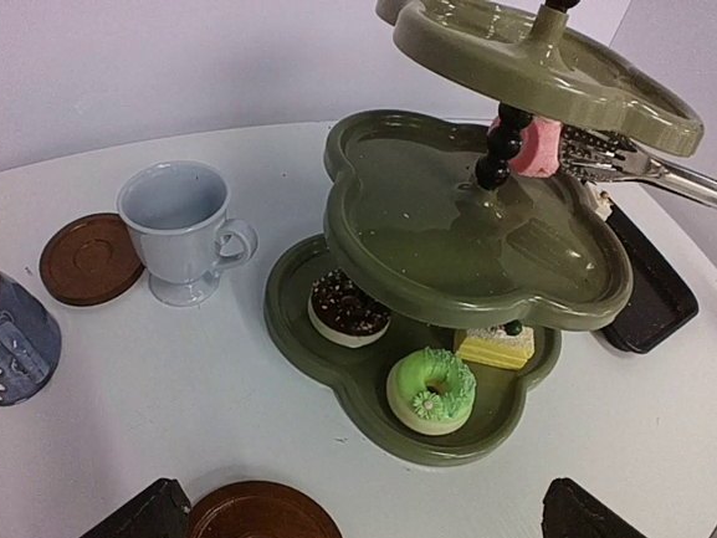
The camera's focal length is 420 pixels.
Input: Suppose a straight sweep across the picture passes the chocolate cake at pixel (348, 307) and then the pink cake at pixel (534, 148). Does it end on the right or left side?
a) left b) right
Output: b
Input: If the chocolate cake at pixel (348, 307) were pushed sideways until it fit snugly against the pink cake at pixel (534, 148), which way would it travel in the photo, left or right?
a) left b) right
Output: b
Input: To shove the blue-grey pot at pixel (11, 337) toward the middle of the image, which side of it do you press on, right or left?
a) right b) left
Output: b
